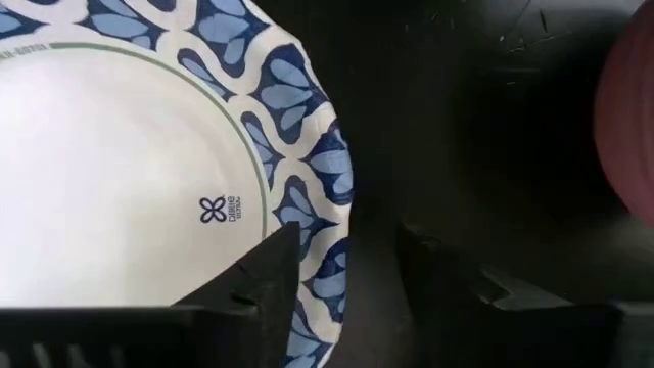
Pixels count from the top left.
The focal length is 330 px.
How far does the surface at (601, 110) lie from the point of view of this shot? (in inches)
5.7
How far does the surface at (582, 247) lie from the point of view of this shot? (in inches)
6.5
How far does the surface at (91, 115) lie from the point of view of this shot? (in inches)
5.0
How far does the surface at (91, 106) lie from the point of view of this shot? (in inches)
4.9
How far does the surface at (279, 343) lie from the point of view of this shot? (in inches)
3.0
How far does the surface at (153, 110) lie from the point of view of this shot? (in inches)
5.1
